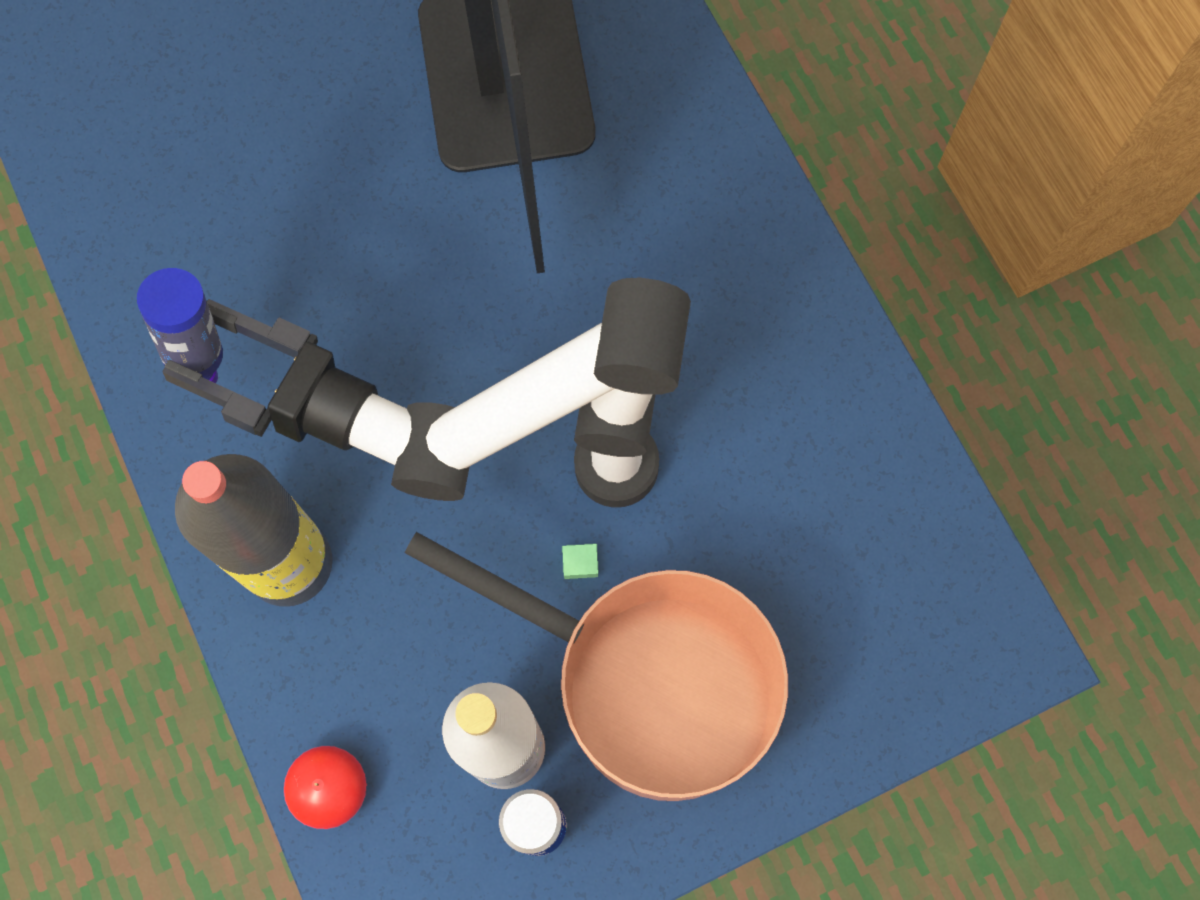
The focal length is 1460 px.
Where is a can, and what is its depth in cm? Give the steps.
Location: (532, 823)
Endpoints: (508, 799), (556, 847)
Apparent size = √((556 - 508)² + (847 - 799)²) = 68 px
Actual size ≈ 5.7 cm
Depth = focal length · actual size / apparent size = 1460 · 5.7 / 68 = 122.4 cm
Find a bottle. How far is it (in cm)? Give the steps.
Location: (253, 529)
Endpoints: (218, 565), (289, 494)
Apparent size = √((289 - 218)² + (565 - 494)²) = 100 px
Actual size ≈ 8.3 cm
Depth = focal length · actual size / apparent size = 1460 · 8.3 / 100 = 121.2 cm
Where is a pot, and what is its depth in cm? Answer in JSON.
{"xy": [655, 675], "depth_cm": 139.9}
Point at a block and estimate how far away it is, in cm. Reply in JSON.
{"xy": [580, 561], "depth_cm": 141.8}
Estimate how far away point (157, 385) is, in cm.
149.3
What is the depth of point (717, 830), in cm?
136.2
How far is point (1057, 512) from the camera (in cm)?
240.7
